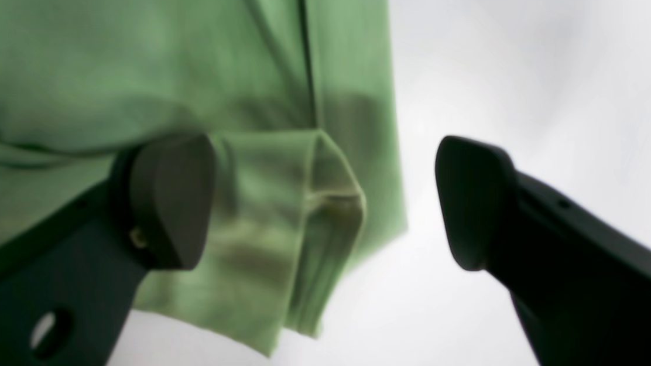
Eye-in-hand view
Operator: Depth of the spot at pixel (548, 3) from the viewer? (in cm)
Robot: Around 15cm.
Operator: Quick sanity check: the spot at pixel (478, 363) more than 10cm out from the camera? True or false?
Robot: true
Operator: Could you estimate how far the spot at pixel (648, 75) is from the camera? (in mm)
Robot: I'd say 162mm.
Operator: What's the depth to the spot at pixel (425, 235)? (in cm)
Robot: Roughly 19cm.
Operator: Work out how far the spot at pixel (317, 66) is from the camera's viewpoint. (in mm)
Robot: The spot at pixel (317, 66) sits about 117mm away.
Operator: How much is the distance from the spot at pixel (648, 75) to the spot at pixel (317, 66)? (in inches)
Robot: Straight line: 7in.
